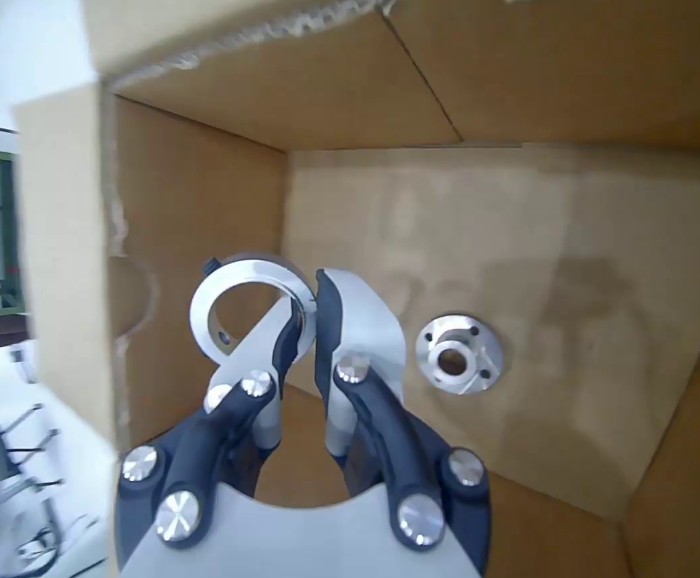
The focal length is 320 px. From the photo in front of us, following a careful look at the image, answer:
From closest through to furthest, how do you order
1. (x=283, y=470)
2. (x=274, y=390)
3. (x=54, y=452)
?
(x=274, y=390)
(x=283, y=470)
(x=54, y=452)

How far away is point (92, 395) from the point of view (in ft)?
0.640

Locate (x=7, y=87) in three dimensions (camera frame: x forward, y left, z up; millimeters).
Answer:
(2124, 2793, 1677)

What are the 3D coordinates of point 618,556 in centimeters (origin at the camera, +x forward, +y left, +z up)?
(17.7, -15.7, -15.4)

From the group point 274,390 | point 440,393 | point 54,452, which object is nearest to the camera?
point 274,390

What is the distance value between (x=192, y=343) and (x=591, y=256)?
26.8 cm

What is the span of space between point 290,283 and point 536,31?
107 mm

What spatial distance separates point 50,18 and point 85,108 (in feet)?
9.617

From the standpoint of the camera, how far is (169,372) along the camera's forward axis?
212 mm

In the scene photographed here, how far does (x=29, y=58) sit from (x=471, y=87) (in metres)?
3.354

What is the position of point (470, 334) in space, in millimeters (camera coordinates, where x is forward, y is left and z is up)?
(223, -80, -31)

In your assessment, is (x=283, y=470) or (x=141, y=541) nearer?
(x=141, y=541)

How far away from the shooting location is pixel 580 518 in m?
0.203

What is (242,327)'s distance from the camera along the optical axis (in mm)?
259

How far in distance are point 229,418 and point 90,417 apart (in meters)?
0.212

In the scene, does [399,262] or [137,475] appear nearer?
[137,475]

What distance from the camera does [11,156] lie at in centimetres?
102.4

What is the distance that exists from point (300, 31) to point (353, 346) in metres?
0.098

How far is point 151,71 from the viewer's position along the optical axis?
12.7cm

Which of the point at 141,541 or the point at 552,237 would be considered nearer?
the point at 141,541

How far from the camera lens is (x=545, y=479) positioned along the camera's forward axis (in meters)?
0.219

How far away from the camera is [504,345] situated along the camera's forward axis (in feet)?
0.729

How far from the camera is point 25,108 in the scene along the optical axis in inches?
6.99
